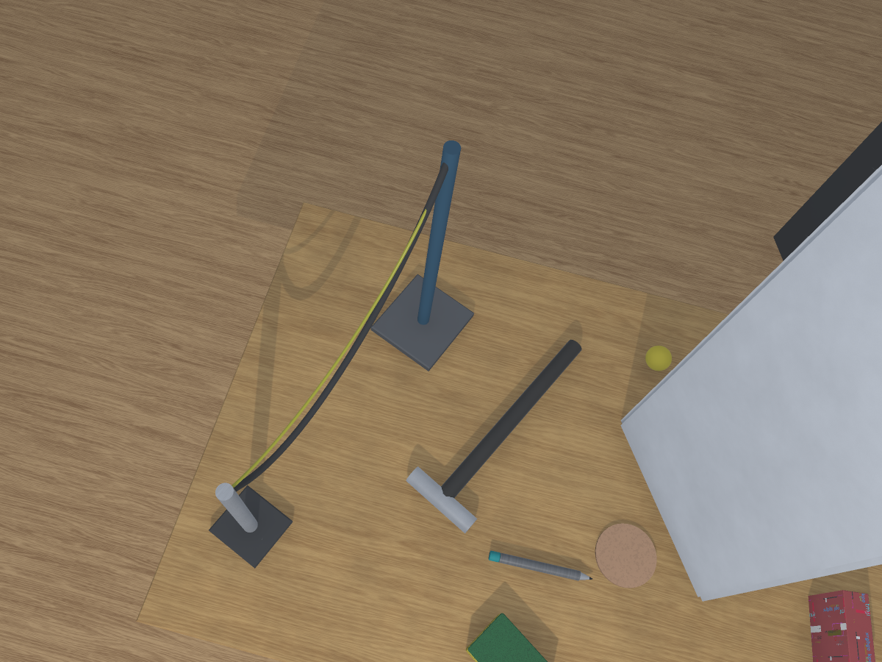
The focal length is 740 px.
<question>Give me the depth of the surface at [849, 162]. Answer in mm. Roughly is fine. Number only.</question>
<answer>994</answer>
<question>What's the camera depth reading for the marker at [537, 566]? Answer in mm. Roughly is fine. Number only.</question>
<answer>1017</answer>
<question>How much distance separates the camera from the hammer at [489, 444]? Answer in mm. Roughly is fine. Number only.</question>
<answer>1070</answer>
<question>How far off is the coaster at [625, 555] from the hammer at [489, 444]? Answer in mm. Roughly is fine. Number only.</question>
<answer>245</answer>
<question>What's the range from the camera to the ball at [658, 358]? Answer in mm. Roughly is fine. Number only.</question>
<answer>1140</answer>
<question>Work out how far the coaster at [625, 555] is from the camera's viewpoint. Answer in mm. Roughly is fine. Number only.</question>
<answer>1043</answer>
